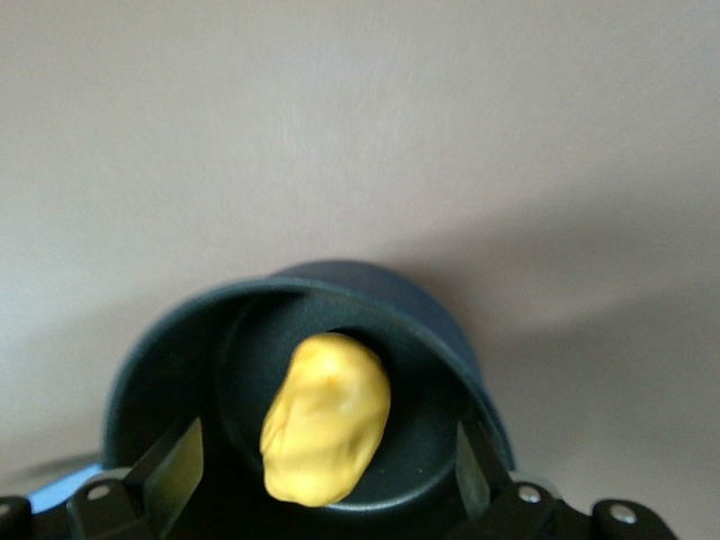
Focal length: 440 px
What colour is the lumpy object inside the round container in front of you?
Yellow
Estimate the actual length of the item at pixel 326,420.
7.5 centimeters
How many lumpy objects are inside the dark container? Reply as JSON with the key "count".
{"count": 1}
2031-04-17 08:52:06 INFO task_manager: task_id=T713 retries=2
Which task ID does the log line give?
The task ID in the log line is T713.
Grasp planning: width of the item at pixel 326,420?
5.2 centimeters
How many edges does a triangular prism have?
A triangular prism has nine edges.
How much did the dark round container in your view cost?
Can't tell from the photo.
